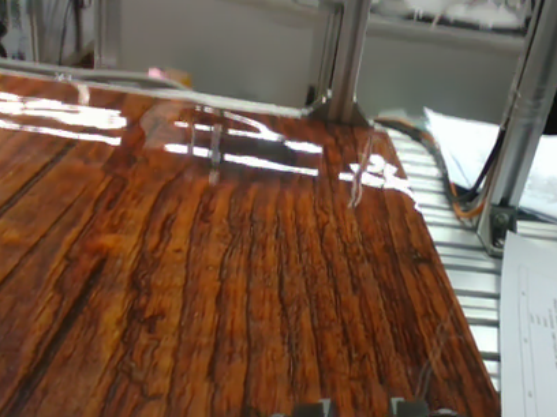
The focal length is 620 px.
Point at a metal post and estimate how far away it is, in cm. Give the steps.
Location: (553, 21)
Edges: (505, 116), (543, 128)
Size in the image = √((543 - 505)² + (128 - 116)²) = 40 px
Real size ≈ 3.5 cm
Distance from the camera = focal length × real size / size in the image = 620 × 3.5 / 40 = 54.2 cm
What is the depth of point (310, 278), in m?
0.47
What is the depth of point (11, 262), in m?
0.42
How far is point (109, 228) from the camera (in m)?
0.48
